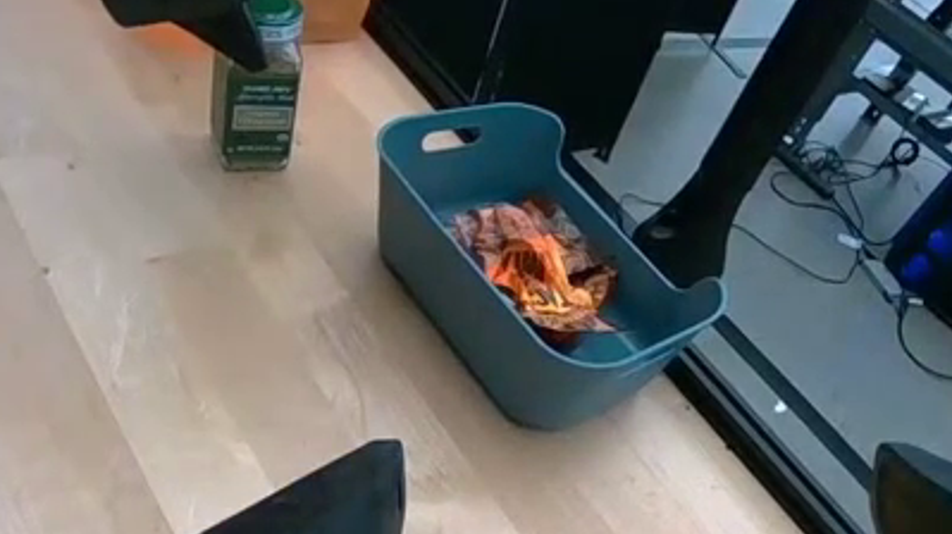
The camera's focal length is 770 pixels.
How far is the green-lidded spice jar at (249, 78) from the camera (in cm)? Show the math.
Real span ≈ 5.0 cm
Opposite edges: (213, 78), (299, 78)
Span in the image = 299 − 213 = 86 px
Depth = focal length × real span ÷ span in the image = 770 × 5.0 ÷ 86 = 44.8 cm
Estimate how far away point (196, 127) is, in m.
0.510
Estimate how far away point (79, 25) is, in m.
0.537
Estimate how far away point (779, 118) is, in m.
1.761
